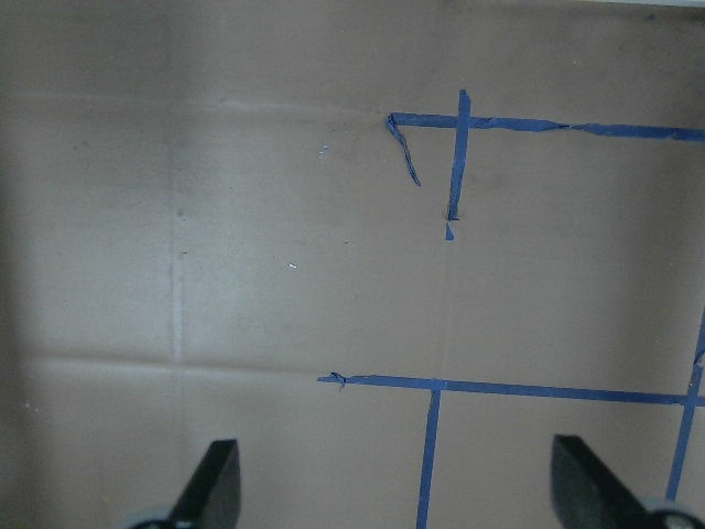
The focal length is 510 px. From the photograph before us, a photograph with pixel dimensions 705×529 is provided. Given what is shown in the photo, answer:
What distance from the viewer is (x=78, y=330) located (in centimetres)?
48.5

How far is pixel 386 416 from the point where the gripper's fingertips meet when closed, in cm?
34.5

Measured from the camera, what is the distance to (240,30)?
0.427 metres

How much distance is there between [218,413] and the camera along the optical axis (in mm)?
498

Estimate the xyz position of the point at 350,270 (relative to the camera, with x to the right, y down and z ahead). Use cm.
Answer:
(-0.4, 0.5, 46.5)

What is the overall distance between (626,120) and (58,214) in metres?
0.504

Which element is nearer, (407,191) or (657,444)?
(407,191)

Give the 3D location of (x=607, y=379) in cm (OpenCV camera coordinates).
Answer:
(23.6, 10.8, 47.8)

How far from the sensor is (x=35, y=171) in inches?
17.95

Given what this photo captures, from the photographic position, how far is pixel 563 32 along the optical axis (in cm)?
41.9

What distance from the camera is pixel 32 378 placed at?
0.497 metres

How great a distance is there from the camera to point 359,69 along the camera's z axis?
431 mm

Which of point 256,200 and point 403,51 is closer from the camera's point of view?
point 403,51

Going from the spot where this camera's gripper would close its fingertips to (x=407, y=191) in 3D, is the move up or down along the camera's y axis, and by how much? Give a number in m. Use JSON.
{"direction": "up", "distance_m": 0.122}

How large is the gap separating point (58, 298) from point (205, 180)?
0.182 meters

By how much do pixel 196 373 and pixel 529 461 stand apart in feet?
1.092

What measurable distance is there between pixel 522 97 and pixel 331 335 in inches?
10.54

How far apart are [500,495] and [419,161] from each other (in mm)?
336

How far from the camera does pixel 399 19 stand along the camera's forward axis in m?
0.422

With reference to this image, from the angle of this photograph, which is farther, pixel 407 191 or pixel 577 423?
pixel 577 423

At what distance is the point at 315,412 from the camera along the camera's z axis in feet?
1.623

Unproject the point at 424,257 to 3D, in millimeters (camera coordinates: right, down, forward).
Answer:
(63, -7, 461)

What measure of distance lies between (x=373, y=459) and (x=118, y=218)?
0.331 metres

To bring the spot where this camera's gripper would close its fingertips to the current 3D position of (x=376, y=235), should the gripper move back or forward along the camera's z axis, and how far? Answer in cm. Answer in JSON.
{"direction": "forward", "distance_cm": 29.8}

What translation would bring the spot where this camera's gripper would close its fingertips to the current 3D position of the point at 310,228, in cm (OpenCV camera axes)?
(-5.2, -9.0, 29.9)
